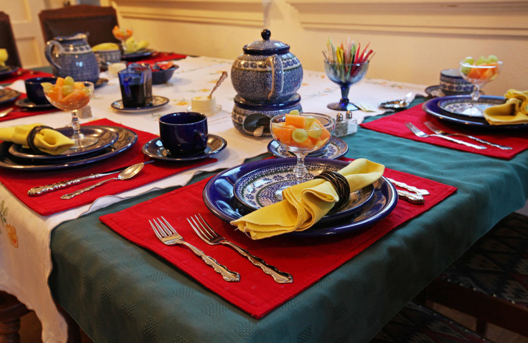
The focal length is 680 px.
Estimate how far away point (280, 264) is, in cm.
87.7
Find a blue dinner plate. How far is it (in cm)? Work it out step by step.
Position in the image: (353, 222)
Endpoints: (204, 189), (393, 208)
Apparent size = √((393 − 204)² + (208 − 189)²) = 190 px
Physical size ≈ 27.6 cm
Distance from the camera = focal length × physical size ÷ apparent size = 680 × 27.6 ÷ 190 = 98.8 cm
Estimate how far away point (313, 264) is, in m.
0.878
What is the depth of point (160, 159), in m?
1.222
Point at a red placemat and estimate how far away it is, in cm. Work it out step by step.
Position in the image: (271, 249)
Endpoints: (110, 227), (453, 190)
Apparent size = √((453 − 110)² + (227 − 190)²) = 345 px
Physical size ≈ 46.5 cm
Distance from the camera = focal length × physical size ÷ apparent size = 680 × 46.5 ÷ 345 = 91.7 cm
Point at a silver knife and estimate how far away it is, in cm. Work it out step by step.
Position in the image: (74, 182)
Endpoints: (28, 194), (153, 161)
Apparent size = √((153 − 28)² + (194 − 161)²) = 129 px
Physical size ≈ 21.1 cm
Distance from the camera = focal length × physical size ÷ apparent size = 680 × 21.1 ÷ 129 = 111.2 cm
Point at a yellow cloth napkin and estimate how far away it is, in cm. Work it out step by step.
Position in the image: (306, 202)
Endpoints: (245, 232), (381, 165)
Apparent size = √((381 − 245)² + (232 − 165)²) = 152 px
Physical size ≈ 20.4 cm
Distance from the camera = focal length × physical size ÷ apparent size = 680 × 20.4 ÷ 152 = 91.3 cm
